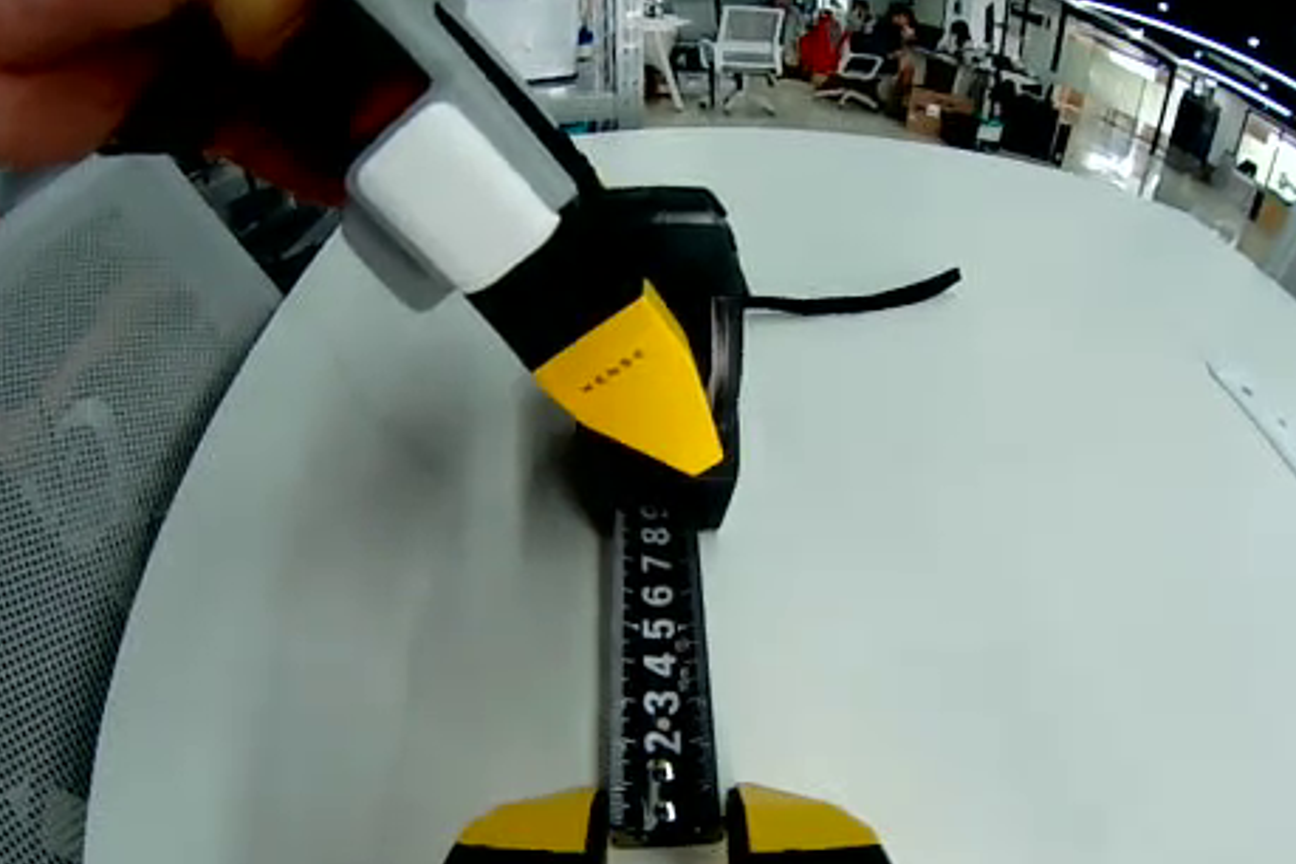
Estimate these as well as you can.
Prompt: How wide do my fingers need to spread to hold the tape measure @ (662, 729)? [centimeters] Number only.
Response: 2.2

